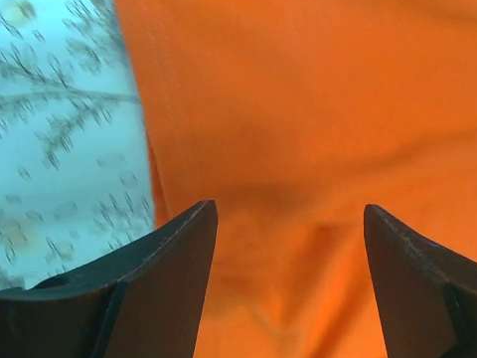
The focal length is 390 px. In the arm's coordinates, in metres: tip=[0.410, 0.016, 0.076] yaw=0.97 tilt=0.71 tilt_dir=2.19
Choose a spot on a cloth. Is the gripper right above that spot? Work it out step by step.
Cloth: pixel (318, 82)
Where the gripper would land: (263, 182)
Error right in the image ≈ 0.028 m
Error up in the image ≈ 0.048 m
Image right, in the arm's axes = (cos(yaw), sin(yaw)) = (cos(0.97), sin(0.97)) = (0.565, 0.825)
Image up, in the arm's axes = (-sin(yaw), cos(yaw)) = (-0.825, 0.565)
Move = error right × image right + error up × image up = 0.028 × (0.565, 0.825) + 0.048 × (-0.825, 0.565) = (-0.024, 0.050) m
New position = tip + move = (0.410, 0.016) + (-0.024, 0.050) = (0.386, 0.066) m
Distance to move = √((-0.024)² + 0.050²) = 0.055 m
Lined up (within 0.02 m)? 0.055 ≥ 0.02, so no
